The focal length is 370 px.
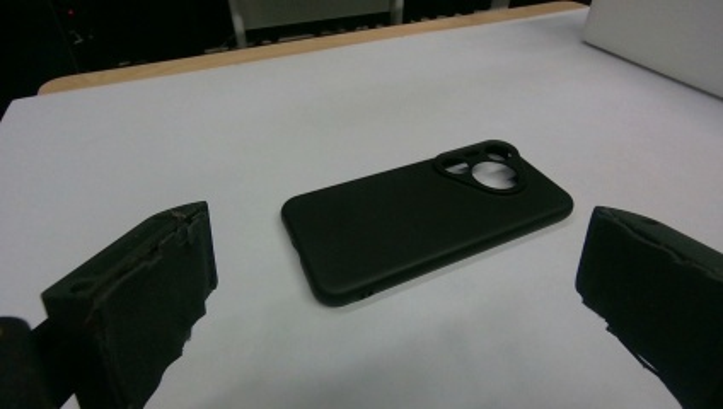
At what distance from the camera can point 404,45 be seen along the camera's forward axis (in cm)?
42.6

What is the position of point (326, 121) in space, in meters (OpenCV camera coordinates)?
(-0.027, -0.067, 0.299)

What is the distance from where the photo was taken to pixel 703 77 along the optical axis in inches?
13.36

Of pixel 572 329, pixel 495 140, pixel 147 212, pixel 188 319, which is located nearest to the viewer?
pixel 188 319

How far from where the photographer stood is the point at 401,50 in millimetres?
414

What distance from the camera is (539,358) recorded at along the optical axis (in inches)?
6.21

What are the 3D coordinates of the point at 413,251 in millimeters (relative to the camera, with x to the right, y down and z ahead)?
(27, 24, 188)

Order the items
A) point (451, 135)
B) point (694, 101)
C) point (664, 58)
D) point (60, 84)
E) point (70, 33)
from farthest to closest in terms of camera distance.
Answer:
point (70, 33), point (60, 84), point (664, 58), point (694, 101), point (451, 135)

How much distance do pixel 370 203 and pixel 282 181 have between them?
66 millimetres

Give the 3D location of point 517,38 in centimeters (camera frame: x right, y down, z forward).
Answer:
(19.3, -20.3, 44.9)

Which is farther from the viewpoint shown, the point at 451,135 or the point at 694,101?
the point at 694,101

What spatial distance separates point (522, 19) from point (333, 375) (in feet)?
1.748

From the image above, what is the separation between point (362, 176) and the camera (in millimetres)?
248

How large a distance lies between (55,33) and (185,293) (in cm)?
140.0

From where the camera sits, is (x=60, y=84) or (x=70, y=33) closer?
(x=60, y=84)

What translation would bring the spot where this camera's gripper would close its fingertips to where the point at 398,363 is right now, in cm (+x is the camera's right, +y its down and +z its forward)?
(0.5, 6.1, 4.3)

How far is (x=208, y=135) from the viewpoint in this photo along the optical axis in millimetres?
281

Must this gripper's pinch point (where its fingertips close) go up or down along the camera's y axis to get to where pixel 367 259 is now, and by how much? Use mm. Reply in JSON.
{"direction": "down", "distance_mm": 21}

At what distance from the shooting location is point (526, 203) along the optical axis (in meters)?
0.215

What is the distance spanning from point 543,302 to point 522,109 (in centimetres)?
19.7

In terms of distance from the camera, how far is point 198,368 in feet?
0.498

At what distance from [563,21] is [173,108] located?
1.651 ft

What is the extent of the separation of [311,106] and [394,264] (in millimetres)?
187

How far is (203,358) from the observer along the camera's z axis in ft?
0.509

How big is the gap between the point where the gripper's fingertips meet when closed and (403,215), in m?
0.095

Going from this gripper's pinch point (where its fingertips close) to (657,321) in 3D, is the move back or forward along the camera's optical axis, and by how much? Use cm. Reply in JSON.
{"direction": "back", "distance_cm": 4.2}

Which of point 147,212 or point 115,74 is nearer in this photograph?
point 147,212
